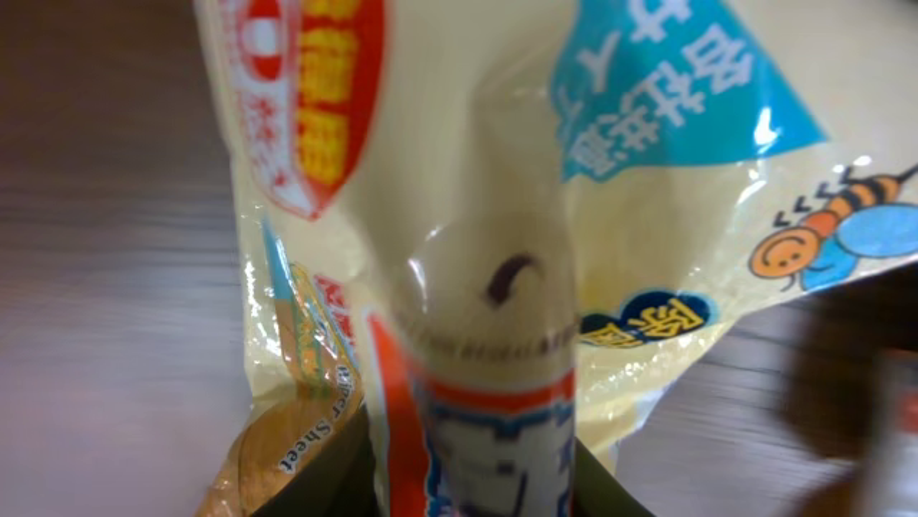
Q1. What's the planar correction from the current tool axis to the packet @ column 661, row 220, in centimetres? Number only. Count left and up as positive.
A1. [-5, 3]

Q2. How far forward, along the gripper's axis, is the packet @ column 661, row 220 from the tips of the jaws, in centimetres? Number only.
A2. 3

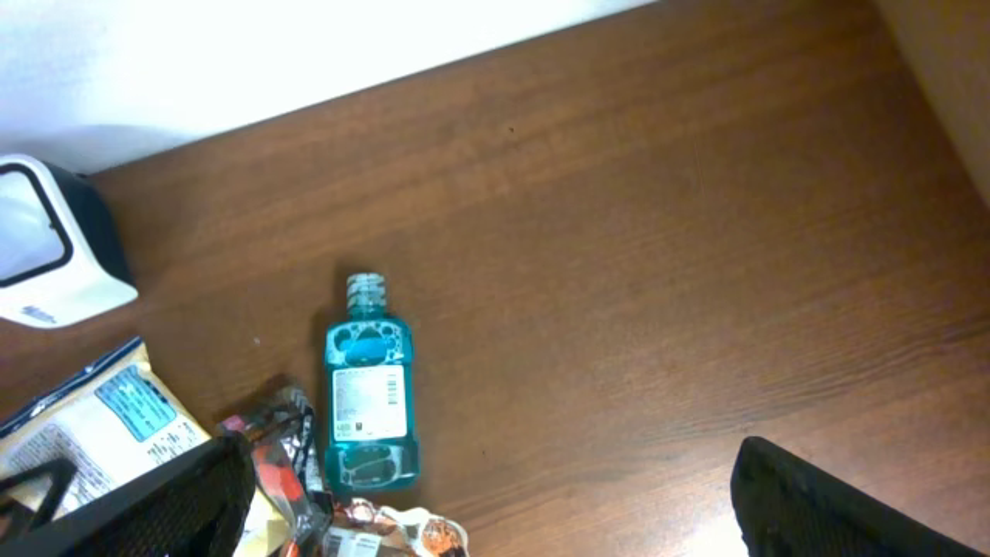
Q3. How far forward, along the gripper's axis, is the packet @ column 112, row 423 from the tips of the jaws, in centimetres? Number only.
A3. 23

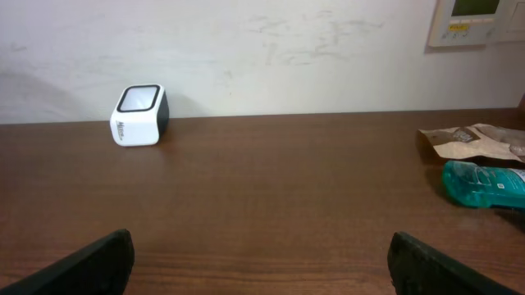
Q4. How far forward, along the gripper's axis, is the bottle @ column 481, row 187 from the tips of the jaws, in centimetres? Number only.
A4. 20

